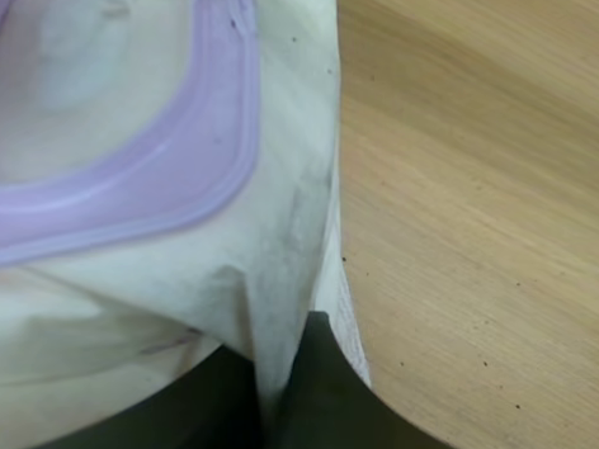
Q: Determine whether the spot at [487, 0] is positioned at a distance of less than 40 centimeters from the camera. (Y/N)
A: Y
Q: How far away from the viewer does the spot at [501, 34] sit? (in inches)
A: 9.8 inches
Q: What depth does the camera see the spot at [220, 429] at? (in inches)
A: 2.8 inches
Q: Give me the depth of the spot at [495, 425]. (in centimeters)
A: 15.4 centimeters
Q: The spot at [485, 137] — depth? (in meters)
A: 0.213 meters
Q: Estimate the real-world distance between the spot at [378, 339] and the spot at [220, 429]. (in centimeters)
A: 10.0 centimeters
